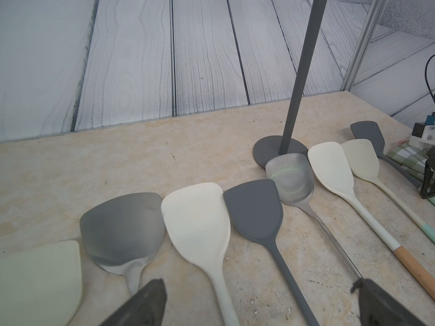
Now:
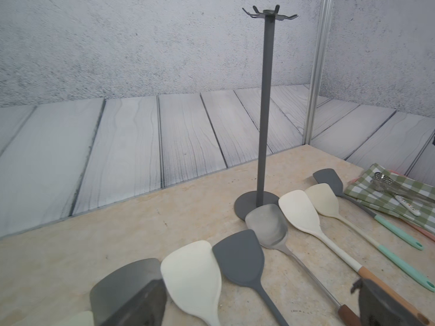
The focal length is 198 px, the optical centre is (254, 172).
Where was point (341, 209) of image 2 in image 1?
[381, 174]
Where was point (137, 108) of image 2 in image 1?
[143, 1]
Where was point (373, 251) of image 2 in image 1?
[414, 229]
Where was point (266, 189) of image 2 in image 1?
[293, 135]
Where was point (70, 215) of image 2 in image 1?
[72, 130]
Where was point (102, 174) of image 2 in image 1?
[104, 88]
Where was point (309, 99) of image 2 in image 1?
[364, 28]
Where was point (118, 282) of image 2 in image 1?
[112, 214]
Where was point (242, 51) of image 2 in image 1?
out of view
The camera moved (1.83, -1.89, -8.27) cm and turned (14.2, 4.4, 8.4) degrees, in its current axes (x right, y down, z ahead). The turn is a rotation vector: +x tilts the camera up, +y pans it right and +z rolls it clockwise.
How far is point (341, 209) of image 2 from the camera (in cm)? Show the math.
Same point in image 1: (381, 174)
Lens distortion: small
Corrected for the turn = (381, 174) rotated by (-14.2, -4.4, -8.4) degrees = (365, 205)
Shift in x = 365 - 341 = 24 px
Pixels from centre = 365 - 254 = 111 px
Depth = (focal length × move right - pixels from centre × move ahead) / shift = (198 × 1.83 - 111 × (-8.27)) / 24 = (362.34 - (-917.97)) / 24 = 1280.31 / 24 = 53.3 cm
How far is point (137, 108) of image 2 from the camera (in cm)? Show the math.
Same point in image 1: (143, 1)
Lens distortion: small, but non-square pixels can throw off triangulation
Depth ≈ 51.7 cm
